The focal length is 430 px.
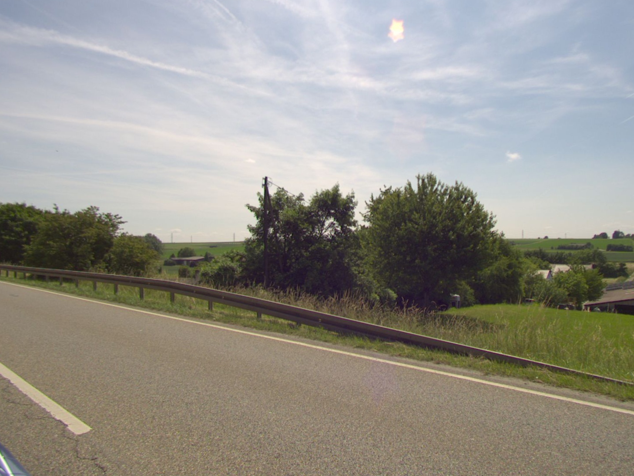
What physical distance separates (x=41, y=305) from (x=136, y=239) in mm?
14100

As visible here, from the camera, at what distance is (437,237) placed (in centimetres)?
2332

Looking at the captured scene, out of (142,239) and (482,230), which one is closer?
(482,230)

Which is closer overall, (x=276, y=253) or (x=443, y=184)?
(x=443, y=184)

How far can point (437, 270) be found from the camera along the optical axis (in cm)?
2392

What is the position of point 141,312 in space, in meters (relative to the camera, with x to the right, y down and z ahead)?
(-4.54, 1.86, 11.57)

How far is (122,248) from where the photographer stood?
2476 cm

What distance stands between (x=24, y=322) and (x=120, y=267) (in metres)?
16.7

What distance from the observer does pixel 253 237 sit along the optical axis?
36925 millimetres

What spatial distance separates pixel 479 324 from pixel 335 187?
15929mm

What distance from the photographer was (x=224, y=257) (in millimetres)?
34907

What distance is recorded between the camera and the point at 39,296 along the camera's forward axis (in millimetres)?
15842

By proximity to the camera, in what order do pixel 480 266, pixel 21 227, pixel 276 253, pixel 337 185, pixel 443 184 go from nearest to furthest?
pixel 480 266 → pixel 443 184 → pixel 337 185 → pixel 276 253 → pixel 21 227

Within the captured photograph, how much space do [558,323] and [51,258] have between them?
28.5 meters

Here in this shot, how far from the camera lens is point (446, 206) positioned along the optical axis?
78.1 feet

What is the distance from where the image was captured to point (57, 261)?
2477 cm

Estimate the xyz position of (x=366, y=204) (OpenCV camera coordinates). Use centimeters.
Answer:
(617, -406, 5377)

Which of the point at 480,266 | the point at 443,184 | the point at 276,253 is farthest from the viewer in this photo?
the point at 276,253

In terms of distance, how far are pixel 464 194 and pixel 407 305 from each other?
27.2 m

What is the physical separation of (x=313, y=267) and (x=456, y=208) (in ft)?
41.4

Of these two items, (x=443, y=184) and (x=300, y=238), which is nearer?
(x=443, y=184)

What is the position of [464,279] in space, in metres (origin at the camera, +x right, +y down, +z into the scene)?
(9.05, 2.48, 26.11)

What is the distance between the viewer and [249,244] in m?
36.3
